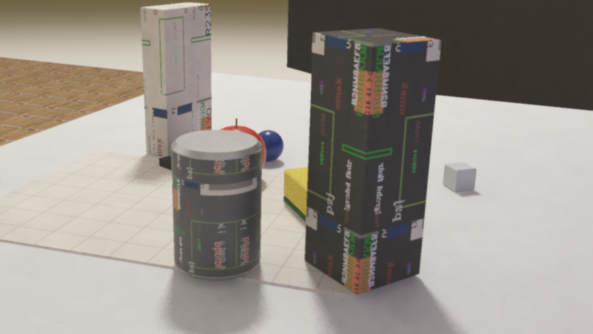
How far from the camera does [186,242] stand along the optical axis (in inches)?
22.42

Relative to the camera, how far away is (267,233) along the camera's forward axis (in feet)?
2.202

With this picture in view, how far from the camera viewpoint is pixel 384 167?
21.21 inches

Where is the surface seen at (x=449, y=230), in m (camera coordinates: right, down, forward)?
(0.151, 0.063, 0.696)

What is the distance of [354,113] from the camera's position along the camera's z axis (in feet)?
1.729

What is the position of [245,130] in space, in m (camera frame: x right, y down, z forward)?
(-0.057, -0.041, 0.791)

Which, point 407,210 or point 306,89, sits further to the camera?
point 306,89

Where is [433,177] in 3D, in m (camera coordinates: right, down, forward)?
(0.166, 0.012, 0.852)

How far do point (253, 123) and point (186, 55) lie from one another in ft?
0.679

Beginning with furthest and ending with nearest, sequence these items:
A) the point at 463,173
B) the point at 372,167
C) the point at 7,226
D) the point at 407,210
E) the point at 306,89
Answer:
1. the point at 306,89
2. the point at 463,173
3. the point at 7,226
4. the point at 407,210
5. the point at 372,167

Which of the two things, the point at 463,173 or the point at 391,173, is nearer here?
the point at 391,173

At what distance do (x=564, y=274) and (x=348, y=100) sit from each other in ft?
0.836

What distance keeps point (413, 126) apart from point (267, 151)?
348 millimetres

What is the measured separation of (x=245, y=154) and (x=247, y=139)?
0.031m

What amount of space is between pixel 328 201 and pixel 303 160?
0.332 metres

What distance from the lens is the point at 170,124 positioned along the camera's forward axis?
34.82 inches

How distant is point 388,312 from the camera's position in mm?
541

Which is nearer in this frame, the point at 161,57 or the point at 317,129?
the point at 317,129

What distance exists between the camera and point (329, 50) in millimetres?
541

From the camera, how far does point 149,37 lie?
2.810ft

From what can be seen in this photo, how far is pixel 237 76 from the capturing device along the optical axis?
1415 millimetres

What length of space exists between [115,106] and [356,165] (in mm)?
706

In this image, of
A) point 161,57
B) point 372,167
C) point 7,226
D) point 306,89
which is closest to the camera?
point 372,167
